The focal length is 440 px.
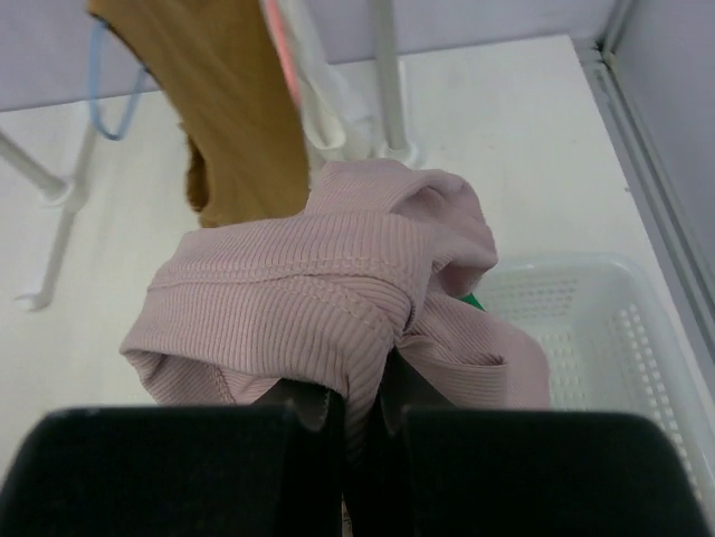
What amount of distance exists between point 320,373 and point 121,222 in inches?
25.46

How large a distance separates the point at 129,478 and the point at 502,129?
0.67 metres

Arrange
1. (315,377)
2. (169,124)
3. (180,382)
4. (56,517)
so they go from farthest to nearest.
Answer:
(169,124) > (180,382) > (315,377) > (56,517)

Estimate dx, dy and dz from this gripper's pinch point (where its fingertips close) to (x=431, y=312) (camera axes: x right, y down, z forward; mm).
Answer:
(26, -6, 2)

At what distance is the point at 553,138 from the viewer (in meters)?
0.61

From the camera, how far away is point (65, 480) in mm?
31

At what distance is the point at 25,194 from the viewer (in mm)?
676

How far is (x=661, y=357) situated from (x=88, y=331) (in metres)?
0.64

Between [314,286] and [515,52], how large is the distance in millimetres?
734

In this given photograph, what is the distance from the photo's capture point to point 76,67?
704 millimetres

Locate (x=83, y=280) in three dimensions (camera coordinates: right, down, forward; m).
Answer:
(-0.382, 0.009, 0.594)

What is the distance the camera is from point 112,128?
0.72 metres

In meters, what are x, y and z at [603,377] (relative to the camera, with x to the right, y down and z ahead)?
(0.247, 0.106, 0.443)

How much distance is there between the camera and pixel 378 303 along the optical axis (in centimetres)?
10.0

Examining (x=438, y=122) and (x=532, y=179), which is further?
(x=438, y=122)

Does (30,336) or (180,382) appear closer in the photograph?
(180,382)

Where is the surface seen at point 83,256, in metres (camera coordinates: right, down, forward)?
(-0.393, -0.024, 0.611)

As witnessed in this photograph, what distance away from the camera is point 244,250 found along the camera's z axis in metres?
0.11

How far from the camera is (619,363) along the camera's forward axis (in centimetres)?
42.7

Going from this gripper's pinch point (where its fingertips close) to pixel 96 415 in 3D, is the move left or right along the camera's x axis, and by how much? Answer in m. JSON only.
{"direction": "left", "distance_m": 0.019}

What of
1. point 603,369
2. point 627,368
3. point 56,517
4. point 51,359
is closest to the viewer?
point 56,517

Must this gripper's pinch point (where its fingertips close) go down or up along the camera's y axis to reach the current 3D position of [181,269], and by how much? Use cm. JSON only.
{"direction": "up", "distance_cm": 2.1}

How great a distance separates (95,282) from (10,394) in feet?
0.54

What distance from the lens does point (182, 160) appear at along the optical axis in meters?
0.67

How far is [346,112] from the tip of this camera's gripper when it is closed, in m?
0.34

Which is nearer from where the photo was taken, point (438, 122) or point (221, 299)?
point (221, 299)

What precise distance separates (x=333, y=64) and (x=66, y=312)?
54.9cm
